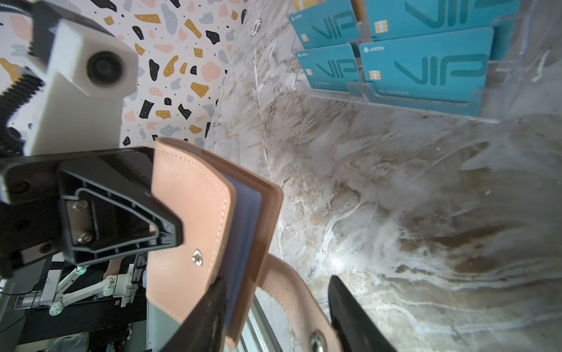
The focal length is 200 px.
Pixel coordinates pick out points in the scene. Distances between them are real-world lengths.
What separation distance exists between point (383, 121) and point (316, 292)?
0.575 feet

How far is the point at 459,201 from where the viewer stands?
0.445ft

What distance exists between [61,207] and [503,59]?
0.882 feet

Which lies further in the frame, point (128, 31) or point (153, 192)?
point (128, 31)

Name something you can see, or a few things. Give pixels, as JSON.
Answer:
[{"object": "clear rack", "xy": [426, 104]}, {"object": "loose snap strap", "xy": [292, 299]}]

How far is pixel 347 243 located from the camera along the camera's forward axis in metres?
0.192

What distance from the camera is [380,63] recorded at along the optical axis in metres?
0.164

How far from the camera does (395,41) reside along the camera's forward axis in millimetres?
144

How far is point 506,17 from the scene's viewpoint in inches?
3.98

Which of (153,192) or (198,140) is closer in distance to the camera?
(153,192)

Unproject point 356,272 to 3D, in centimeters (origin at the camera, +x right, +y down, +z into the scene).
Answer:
(7.2, 8.4, 18.0)

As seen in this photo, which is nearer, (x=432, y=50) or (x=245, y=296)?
(x=245, y=296)

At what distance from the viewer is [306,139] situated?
26.8 cm

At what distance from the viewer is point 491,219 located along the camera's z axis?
0.123 m

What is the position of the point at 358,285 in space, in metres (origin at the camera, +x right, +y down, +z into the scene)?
(0.072, 0.093, 0.177)

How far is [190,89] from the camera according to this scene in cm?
62.9

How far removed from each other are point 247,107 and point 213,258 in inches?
15.02

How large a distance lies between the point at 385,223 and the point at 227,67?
66.6 centimetres
